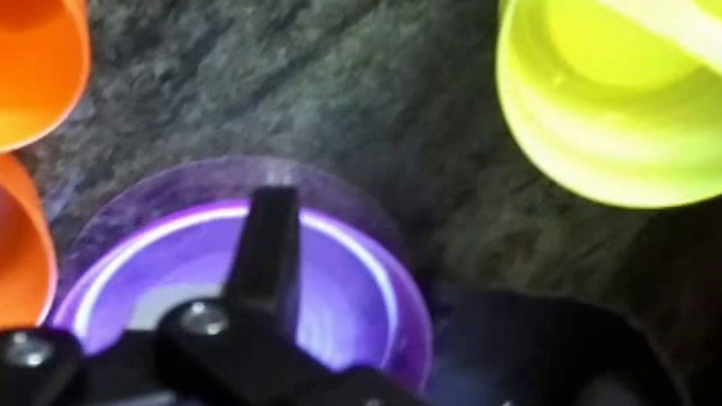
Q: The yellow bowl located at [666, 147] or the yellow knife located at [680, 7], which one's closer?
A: yellow knife
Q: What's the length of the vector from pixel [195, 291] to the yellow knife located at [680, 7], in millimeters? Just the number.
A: 280
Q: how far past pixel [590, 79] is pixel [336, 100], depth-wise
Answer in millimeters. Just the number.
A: 82
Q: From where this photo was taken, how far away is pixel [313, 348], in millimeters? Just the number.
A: 510
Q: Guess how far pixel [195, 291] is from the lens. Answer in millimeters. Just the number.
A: 481
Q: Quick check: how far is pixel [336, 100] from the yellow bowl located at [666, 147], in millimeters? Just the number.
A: 154
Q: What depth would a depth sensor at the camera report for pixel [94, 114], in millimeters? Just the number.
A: 425
